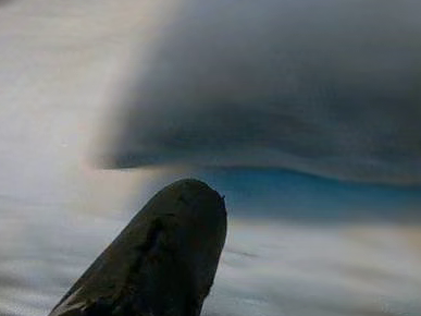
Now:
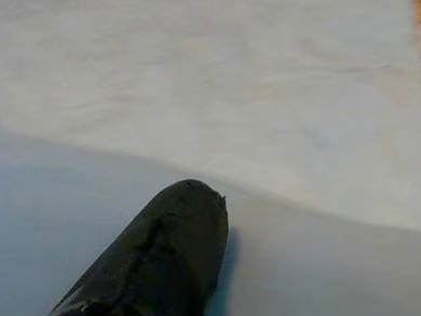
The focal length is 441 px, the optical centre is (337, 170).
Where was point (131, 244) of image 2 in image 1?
on the gripper
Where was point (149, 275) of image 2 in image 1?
on the gripper
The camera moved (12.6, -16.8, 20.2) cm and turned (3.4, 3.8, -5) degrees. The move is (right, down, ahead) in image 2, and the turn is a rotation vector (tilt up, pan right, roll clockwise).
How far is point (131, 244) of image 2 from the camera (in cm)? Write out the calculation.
Same point in image 1: it moves with the camera, so can't triangulate
Estimated depth: about 6.8 cm
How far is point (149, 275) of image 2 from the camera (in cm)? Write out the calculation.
Same point in image 1: it moves with the camera, so can't triangulate
Estimated depth: about 6.4 cm
